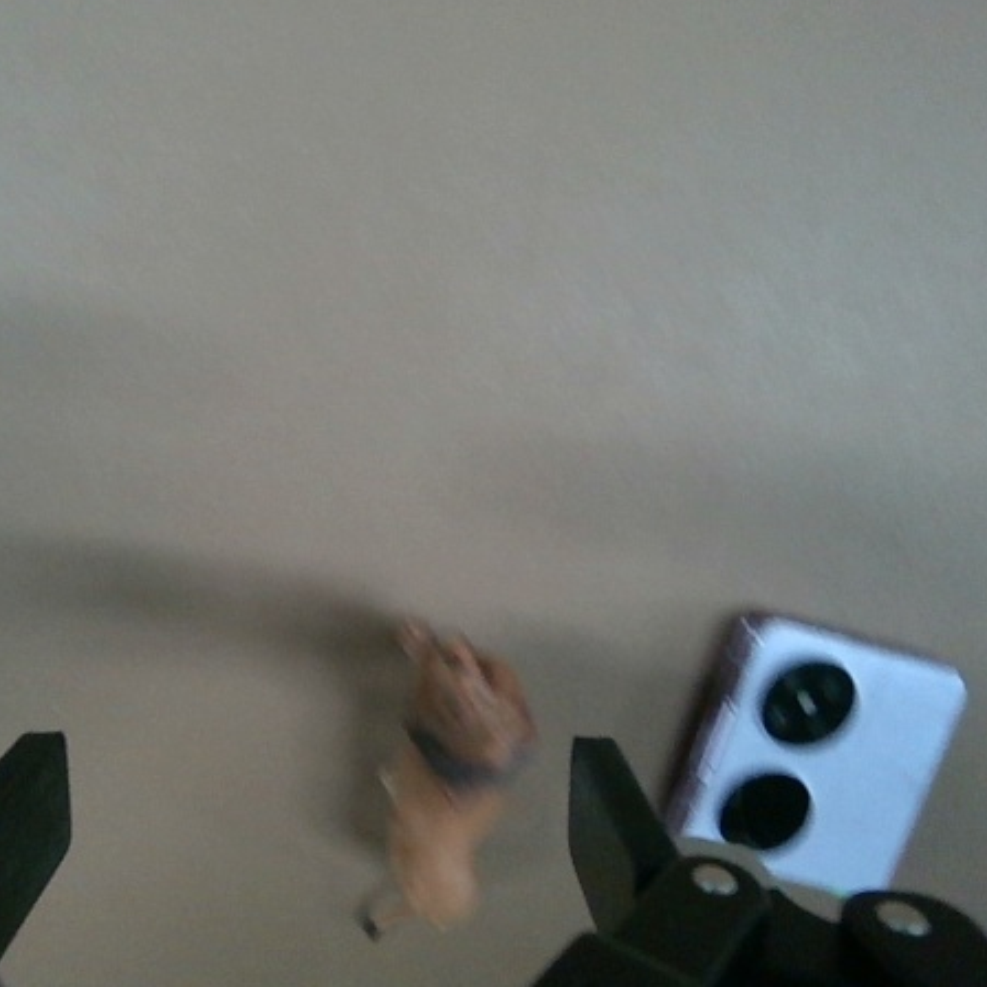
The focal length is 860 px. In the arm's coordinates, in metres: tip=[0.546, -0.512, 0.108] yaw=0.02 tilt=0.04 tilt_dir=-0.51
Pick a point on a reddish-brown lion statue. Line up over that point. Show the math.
Reddish-brown lion statue: at (452, 781)
Going straight down, the gripper lands at: (331, 622)
Gap right in the image ≈ 0.033 m
Gap up in the image ≈ -0.032 m
Image right, in the arm's axes = (cos(yaw), sin(yaw)) = (cos(0.02), sin(0.02)) = (1.000, 0.020)
Image up, in the arm's axes = (-sin(yaw), cos(yaw)) = (-0.020, 1.000)
Move = gap right · image right + gap up · image up = 0.033 · (1.000, 0.020) + (-0.032) · (-0.020, 1.000) = (0.034, -0.031) m
Goal = tip + move = (0.546, -0.512) + (0.034, -0.031) = (0.580, -0.543) m
Length of the move = √(0.034² + (-0.031)²) = 0.046 m
Lined up already (within 0.02 m)? 0.046 ≥ 0.02, so no
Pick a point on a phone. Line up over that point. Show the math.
Phone: at (820, 756)
Going straight down, the gripper lands at: (331, 622)
Gap right in the image ≈ 0.157 m
Gap up in the image ≈ -0.046 m
Image right, in the arm's axes = (cos(yaw), sin(yaw)) = (cos(0.02), sin(0.02)) = (1.000, 0.020)
Image up, in the arm's axes = (-sin(yaw), cos(yaw)) = (-0.020, 1.000)
Move = gap right · image right + gap up · image up = 0.157 · (1.000, 0.020) + (-0.046) · (-0.020, 1.000) = (0.158, -0.043) m
Goal = tip + move = (0.546, -0.512) + (0.158, -0.043) = (0.704, -0.555) m
Length of the move = √(0.158² + (-0.043)²) = 0.164 m
Lined up already (within 0.02 m)? 0.164 ≥ 0.02, so no
